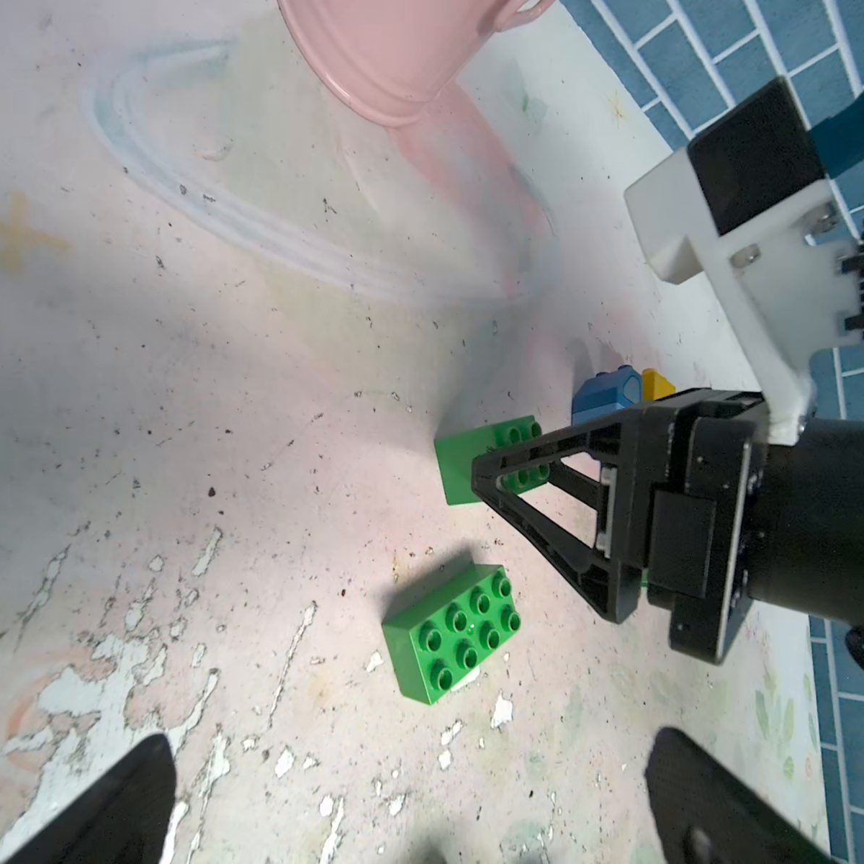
### Is the arm lined up on the green oblong brick at x=451, y=632, give or take 3 cm?
A) No B) Yes
A

### How far forward is the green oblong brick at x=451, y=632, measured from the fingertips along where the gripper points?
A) 19.8 cm B) 9.2 cm C) 90.2 cm D) 42.2 cm
B

